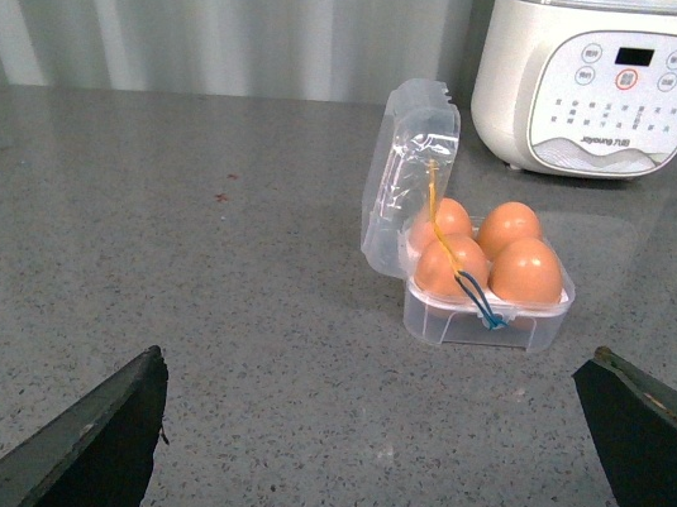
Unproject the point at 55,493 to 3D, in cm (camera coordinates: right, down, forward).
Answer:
(-3.7, 3.1, 6.4)

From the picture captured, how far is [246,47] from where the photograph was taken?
71.9 centimetres

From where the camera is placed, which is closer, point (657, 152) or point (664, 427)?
point (664, 427)

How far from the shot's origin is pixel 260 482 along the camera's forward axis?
22.4 centimetres

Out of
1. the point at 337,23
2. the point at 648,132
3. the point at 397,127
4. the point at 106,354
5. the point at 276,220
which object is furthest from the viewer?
the point at 337,23

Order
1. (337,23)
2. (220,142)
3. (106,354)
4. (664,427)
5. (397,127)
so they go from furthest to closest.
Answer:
(337,23) > (220,142) > (106,354) > (397,127) > (664,427)

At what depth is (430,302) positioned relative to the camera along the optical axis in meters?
0.29

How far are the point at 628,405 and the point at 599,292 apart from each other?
316 mm

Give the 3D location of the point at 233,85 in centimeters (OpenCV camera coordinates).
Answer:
(-15.6, -24.9, 74.7)

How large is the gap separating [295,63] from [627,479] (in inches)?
28.44

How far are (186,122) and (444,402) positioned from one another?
51.6cm

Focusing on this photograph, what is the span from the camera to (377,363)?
29.2cm

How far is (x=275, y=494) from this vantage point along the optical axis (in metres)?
0.22

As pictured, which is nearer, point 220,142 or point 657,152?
point 657,152

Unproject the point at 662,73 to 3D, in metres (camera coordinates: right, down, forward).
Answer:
(0.292, -0.162, 0.460)

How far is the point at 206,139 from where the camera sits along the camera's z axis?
1.949 ft

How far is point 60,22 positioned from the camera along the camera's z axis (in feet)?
2.30

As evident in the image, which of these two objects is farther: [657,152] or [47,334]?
[657,152]

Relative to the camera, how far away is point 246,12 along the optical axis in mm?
695

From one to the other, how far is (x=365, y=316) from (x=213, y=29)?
21.86 inches

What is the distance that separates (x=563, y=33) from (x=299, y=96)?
395mm

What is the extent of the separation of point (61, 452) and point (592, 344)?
0.32 m

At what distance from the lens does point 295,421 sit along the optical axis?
25.3cm
